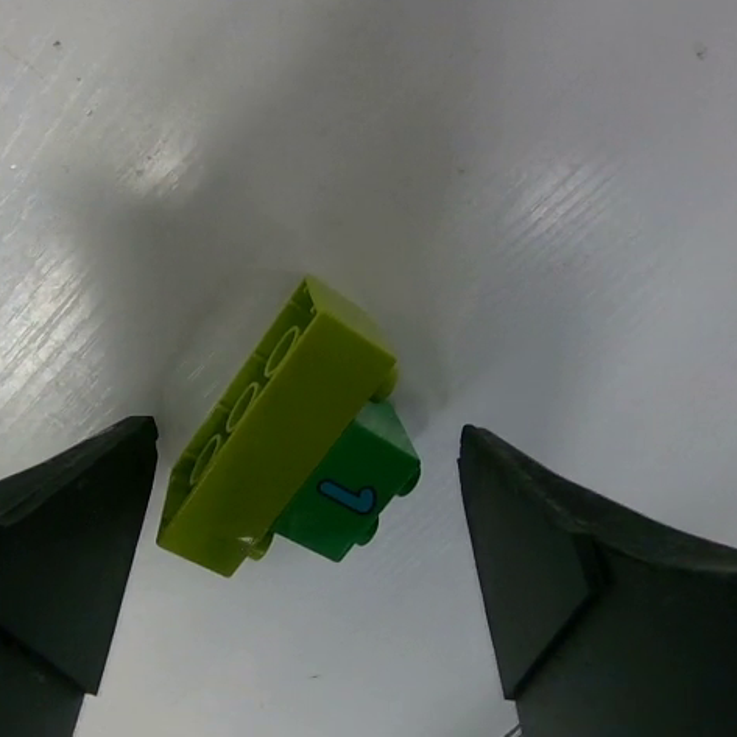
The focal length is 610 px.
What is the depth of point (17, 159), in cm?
12.9
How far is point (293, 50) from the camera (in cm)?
12.8
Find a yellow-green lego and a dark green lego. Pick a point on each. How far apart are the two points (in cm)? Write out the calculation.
Yellow-green lego: pixel (323, 362), depth ~ 12.1 cm
Dark green lego: pixel (368, 468), depth ~ 13.2 cm
Offset in the image plane ~ 2.5 cm
Depth offset = 13.2 - 12.1 = 1.1 cm
Straight-line distance = sqrt(offset in the image plane**2 + depth offset**2) = sqrt(2.5**2 + 1.1**2) = 2.7 cm
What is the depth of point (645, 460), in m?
0.181
